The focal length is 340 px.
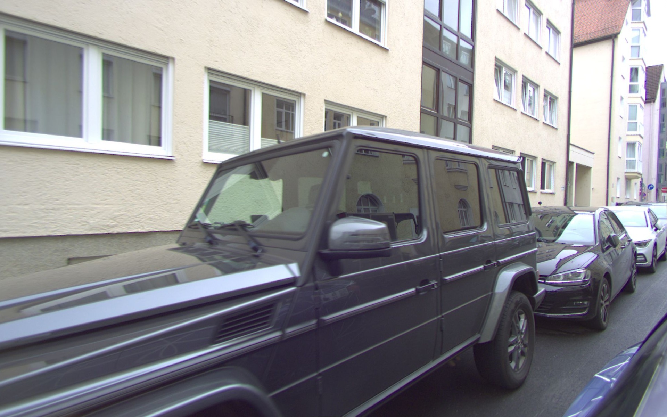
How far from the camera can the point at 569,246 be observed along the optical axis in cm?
446

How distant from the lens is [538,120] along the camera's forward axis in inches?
532

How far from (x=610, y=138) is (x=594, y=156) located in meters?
6.11

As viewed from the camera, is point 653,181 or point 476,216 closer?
point 476,216

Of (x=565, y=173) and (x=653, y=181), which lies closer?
(x=565, y=173)

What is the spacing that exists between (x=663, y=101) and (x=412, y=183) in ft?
166

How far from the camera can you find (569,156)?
16.1 metres

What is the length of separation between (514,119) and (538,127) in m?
2.36

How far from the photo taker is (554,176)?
15264 millimetres

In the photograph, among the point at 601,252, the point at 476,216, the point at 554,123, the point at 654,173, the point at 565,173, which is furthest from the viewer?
the point at 654,173

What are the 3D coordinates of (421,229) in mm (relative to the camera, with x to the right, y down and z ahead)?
(809, 213, 3021)

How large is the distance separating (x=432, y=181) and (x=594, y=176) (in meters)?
22.3

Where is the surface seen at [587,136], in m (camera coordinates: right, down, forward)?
(18.04, -4.58, 24.10)

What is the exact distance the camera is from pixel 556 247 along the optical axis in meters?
4.56

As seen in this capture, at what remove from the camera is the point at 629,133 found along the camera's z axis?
83.7 ft

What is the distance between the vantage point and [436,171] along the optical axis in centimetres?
223

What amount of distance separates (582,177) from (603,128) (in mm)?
6645

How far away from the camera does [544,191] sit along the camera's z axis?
556 inches

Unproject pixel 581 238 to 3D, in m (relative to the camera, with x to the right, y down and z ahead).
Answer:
(3.60, 0.47, 4.92)

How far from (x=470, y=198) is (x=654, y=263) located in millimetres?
7922

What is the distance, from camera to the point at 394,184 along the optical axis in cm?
230

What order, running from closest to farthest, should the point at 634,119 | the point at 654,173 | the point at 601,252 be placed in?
the point at 601,252, the point at 634,119, the point at 654,173

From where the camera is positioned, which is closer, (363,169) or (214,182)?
(363,169)
